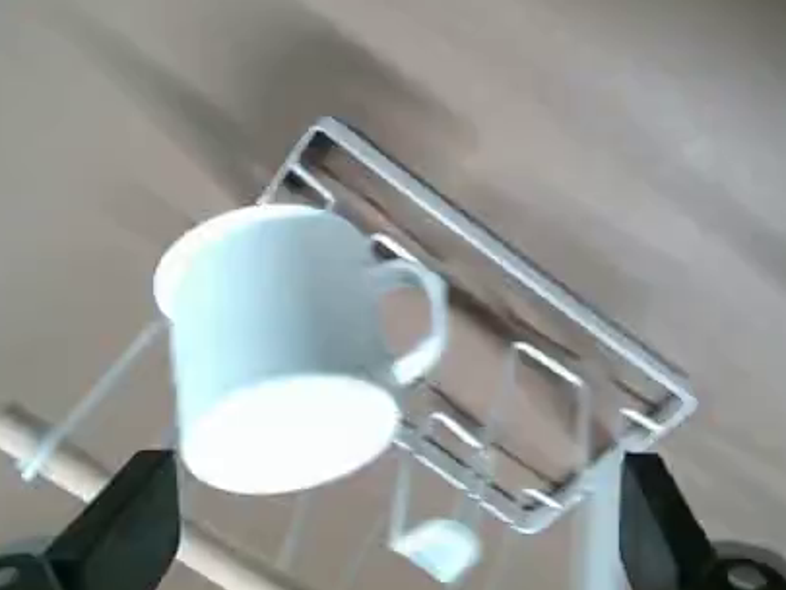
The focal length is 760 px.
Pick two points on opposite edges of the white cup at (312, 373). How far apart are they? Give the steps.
Physical size ≈ 9.0 cm
Edges: (286, 205), (329, 481)
Size in the image = √((329 − 286)² + (481 − 205)²) = 279 px
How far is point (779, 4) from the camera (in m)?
0.29
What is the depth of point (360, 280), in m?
0.23
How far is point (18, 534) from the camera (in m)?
0.54
